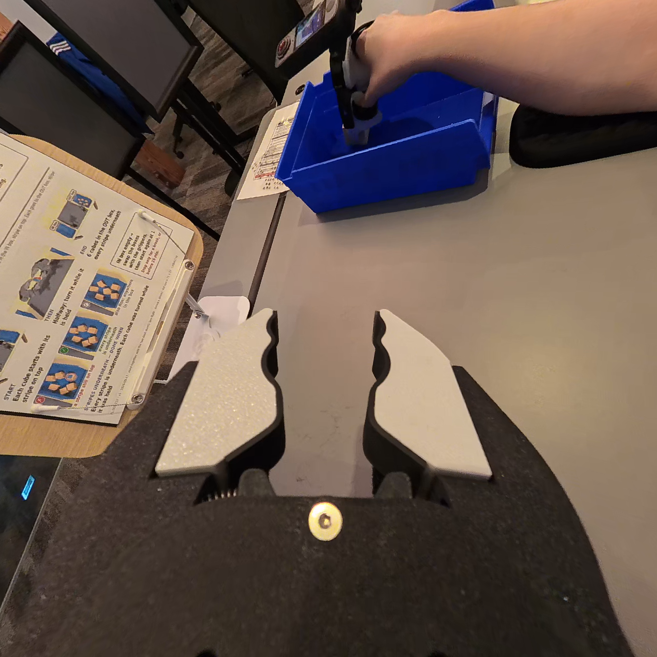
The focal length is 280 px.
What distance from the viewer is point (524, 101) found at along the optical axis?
326 mm

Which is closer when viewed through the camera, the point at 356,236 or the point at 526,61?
the point at 526,61

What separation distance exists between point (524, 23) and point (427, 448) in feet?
1.45

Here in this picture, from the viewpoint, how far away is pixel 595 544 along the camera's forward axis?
0.22m

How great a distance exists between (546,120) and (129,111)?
2.67 metres

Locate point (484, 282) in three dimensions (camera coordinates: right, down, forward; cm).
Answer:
(18.4, -5.4, 32.7)

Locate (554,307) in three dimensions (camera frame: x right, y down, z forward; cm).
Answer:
(23.3, -2.1, 28.5)

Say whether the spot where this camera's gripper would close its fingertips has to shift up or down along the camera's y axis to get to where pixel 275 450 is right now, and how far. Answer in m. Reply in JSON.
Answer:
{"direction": "down", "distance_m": 0.040}

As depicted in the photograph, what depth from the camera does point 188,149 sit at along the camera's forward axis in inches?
116.23

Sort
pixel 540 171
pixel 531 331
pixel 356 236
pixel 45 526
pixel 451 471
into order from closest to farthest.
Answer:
1. pixel 451 471
2. pixel 531 331
3. pixel 540 171
4. pixel 356 236
5. pixel 45 526

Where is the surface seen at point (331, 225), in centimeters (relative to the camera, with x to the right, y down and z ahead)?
(0.6, -18.0, 48.3)

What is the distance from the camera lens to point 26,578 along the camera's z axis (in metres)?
1.84

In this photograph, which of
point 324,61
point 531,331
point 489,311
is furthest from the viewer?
point 324,61

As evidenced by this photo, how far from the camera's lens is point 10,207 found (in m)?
0.30

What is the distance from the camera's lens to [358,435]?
338mm

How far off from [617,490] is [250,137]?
2864mm

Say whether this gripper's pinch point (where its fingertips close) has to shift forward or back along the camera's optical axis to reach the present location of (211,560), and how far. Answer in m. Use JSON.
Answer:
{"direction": "back", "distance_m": 0.100}

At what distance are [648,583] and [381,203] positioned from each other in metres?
0.48

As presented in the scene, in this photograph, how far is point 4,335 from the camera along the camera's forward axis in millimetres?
290

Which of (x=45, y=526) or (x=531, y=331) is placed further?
(x=45, y=526)

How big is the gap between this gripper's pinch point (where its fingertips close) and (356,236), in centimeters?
33.7

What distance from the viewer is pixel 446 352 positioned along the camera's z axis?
32.1 centimetres

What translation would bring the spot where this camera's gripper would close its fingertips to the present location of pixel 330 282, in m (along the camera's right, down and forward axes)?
(0.005, -0.065, 0.296)

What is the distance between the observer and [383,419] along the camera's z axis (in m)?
0.07

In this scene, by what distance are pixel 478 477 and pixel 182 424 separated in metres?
0.07

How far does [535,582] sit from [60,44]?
331.1 cm
